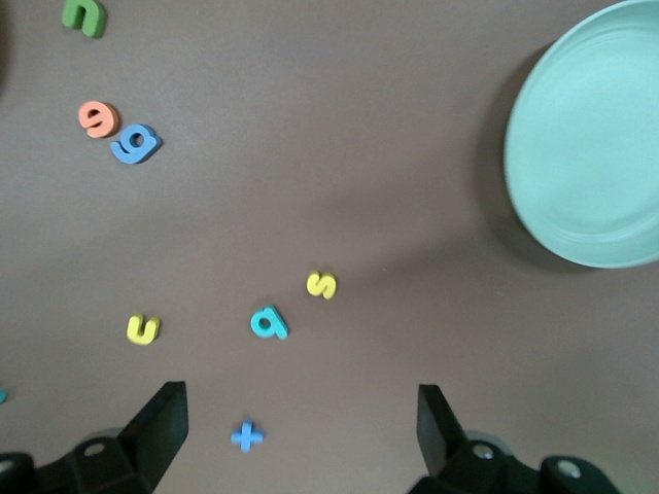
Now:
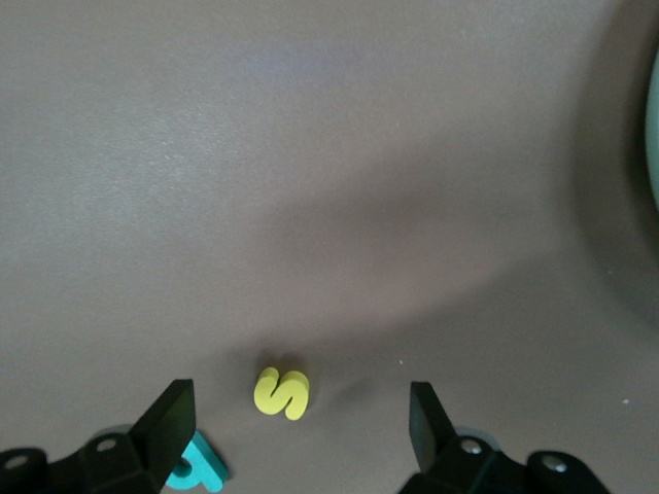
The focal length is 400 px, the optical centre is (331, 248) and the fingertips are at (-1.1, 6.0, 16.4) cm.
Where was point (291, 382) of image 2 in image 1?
[326, 278]
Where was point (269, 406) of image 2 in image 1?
[314, 290]
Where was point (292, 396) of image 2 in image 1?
[327, 285]
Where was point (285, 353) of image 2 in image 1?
[323, 262]
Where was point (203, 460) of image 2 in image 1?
[277, 319]
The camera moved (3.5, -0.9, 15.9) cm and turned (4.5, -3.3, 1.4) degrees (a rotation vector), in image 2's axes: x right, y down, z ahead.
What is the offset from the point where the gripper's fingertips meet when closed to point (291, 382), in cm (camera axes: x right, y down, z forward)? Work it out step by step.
Same point in image 1: (326, 278)
Lens distortion: small
Corrected for the turn = (326, 278) rotated by (-4.5, 3.3, -1.4) degrees = (350, 310)
Parallax in y = 310 - 382 = -72 px
Pixels from centre = 310 - 248 = 62 px
Depth = (focal length × move down - pixels from centre × move ahead) / parallax = (400 × (-0.9) - 62 × 15.9) / (-72) = (-360 - 985.8) / (-72) = -1345.8 / (-72) = 18.7 cm
Right of the camera = (x - centre x) × depth / focal length = (291 - 331) × 18.7 / 400 = -1.9 cm
Down from the camera = (y - centre y) × depth / focal length = (382 - 248) × 18.7 / 400 = 6.3 cm
From the fingertips = (right, down, depth) - fingertips = (-1.9, 6.3, 18.7) - (-1.1, 6.0, 16.4) = (-0.8, 0.3, 2.3) cm
If I closed now, would that point be between the fingertips? no
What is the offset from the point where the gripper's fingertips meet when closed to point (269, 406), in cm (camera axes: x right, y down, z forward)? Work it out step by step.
Same point in image 1: (314, 290)
Lens distortion: small
Corrected for the turn = (314, 290) rotated by (-4.5, 3.3, -1.4) degrees = (338, 322)
Parallax in y = 322 - 406 = -84 px
Pixels from centre = 322 - 248 = 74 px
Depth = (focal length × move down - pixels from centre × move ahead) / parallax = (400 × (-0.9) - 74 × 15.9) / (-84) = (-360 - 1176.6) / (-84) = -1536.6 / (-84) = 18.3 cm
Right of the camera = (x - centre x) × depth / focal length = (269 - 331) × 18.3 / 400 = -2.8 cm
Down from the camera = (y - centre y) × depth / focal length = (406 - 248) × 18.3 / 400 = 7.2 cm
From the fingertips = (right, down, depth) - fingertips = (-2.8, 7.2, 18.3) - (-1.1, 6.0, 16.4) = (-1.7, 1.2, 1.9) cm
If I closed now, would that point be between the fingertips? no
